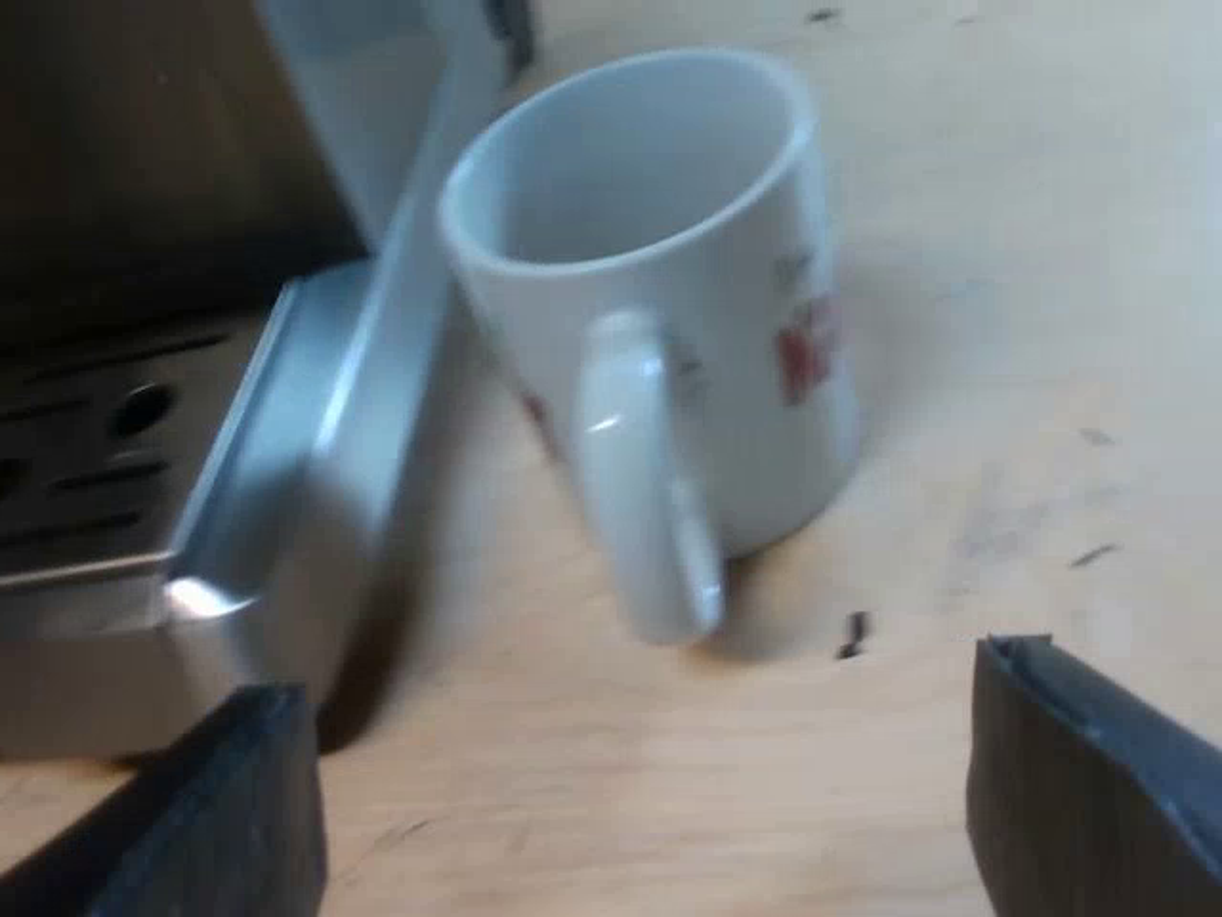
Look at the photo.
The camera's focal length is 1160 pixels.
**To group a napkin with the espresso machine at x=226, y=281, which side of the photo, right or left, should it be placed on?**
Left.

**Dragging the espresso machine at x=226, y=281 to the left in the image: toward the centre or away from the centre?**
Away from the centre.

